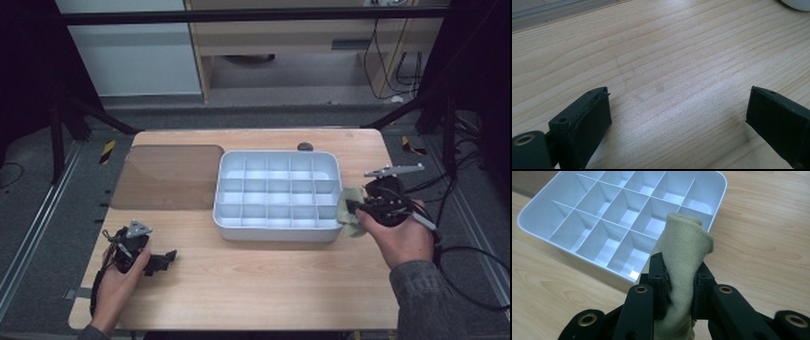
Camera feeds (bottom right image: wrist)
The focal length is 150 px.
1. Is the tabletop @ (765, 241) at a shallower depth than the surface at (657, 304)?
no
2. what depth is the soft tan cloth @ (686, 246) at
[cm] Just the number.
7.9
3. How far off is the white tray @ (617, 216) from whoever took this picture in cm? Just the number.
32.0
4. Given the surface at (743, 284) and the surface at (777, 219), return the one farther from the camera.
surface at (777, 219)
5. Out of the surface at (531, 316) and the surface at (735, 188), which is closer in?
surface at (531, 316)
